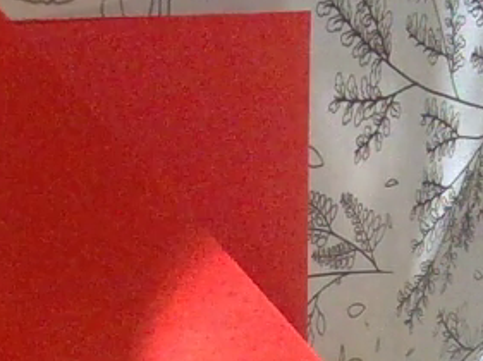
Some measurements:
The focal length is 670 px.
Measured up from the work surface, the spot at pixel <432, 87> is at 0 mm.
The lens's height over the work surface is 71 mm.
